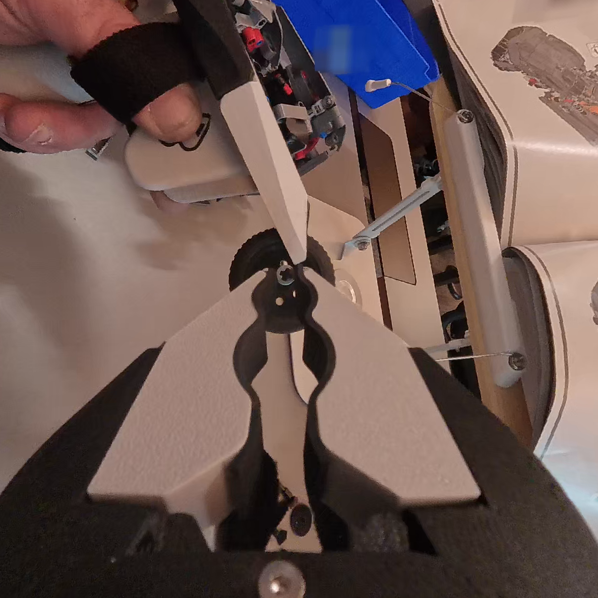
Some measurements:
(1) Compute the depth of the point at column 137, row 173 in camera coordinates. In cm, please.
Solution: Maybe 15.1 cm.
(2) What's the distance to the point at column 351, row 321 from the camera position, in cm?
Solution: Depth: 10.4 cm.
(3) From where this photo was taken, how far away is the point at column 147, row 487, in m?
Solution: About 0.063 m.
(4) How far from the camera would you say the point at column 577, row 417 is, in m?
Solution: The camera is 0.234 m from the point at column 577, row 417.
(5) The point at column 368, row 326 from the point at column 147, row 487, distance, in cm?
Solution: Somewhere around 6.3 cm.
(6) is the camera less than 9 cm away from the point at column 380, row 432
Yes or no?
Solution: yes
